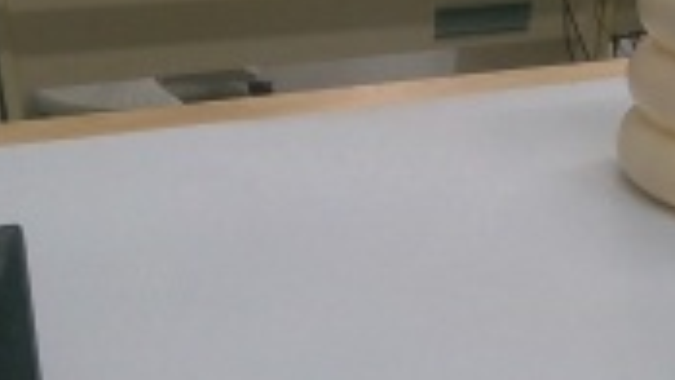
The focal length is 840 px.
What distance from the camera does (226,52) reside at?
152.6 centimetres

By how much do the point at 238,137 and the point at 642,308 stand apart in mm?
223

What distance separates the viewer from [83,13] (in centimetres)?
141.2

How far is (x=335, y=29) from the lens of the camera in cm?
157.8

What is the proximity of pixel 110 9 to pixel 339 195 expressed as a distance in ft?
3.81

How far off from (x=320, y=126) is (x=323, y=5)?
44.78 inches

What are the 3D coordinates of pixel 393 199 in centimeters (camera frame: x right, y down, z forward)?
(2.5, 0.4, 36.9)

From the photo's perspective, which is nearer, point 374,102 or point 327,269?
point 327,269

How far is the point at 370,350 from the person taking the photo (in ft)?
0.87

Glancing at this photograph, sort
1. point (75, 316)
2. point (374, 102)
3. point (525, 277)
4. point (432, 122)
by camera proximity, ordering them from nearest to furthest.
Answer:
point (75, 316)
point (525, 277)
point (432, 122)
point (374, 102)

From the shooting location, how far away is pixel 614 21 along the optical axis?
1.75 metres

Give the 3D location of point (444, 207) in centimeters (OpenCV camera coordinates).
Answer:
(4.6, 0.8, 36.1)

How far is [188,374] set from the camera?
9.98 inches

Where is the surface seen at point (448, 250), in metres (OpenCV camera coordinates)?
(0.043, 0.024, 0.328)

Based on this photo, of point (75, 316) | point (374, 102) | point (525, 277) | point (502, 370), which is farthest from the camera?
point (374, 102)

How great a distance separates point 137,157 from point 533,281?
0.20 m

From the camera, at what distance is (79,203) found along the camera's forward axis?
0.36 m

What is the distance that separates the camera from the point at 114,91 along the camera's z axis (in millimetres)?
1485

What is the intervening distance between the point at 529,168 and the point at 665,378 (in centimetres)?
16.1

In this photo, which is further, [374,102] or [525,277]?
[374,102]

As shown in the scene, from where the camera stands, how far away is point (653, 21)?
1.134 ft

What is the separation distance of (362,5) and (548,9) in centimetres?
39.9

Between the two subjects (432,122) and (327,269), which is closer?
(327,269)
